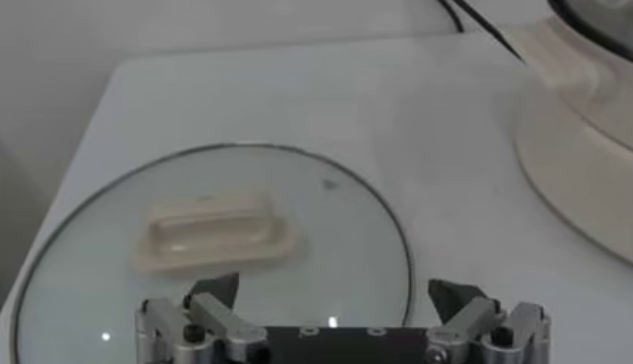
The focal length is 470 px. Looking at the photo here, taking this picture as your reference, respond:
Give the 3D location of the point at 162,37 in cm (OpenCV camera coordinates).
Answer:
(-19.2, -18.0, 57.8)

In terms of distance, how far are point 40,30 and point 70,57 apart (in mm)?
43

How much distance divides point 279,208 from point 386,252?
9.4cm

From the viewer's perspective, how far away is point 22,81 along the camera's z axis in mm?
586

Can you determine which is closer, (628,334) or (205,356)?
(205,356)

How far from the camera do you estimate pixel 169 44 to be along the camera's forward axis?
58.6 cm

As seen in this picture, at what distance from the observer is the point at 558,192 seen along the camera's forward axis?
37.3 cm

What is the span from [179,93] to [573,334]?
1.434 ft

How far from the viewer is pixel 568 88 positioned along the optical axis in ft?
0.982

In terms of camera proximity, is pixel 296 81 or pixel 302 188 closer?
pixel 302 188

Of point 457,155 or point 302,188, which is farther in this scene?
point 457,155

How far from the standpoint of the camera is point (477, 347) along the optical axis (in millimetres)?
155

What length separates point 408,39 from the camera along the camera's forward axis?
61.6 centimetres

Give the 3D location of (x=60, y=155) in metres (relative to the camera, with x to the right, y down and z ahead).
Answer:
(-0.368, -0.038, 0.663)

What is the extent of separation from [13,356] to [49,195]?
1.569 ft

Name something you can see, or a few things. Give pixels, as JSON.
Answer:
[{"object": "glass lid", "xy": [209, 265]}]

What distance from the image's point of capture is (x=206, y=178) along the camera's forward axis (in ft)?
1.341

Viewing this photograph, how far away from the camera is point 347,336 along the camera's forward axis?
160 mm
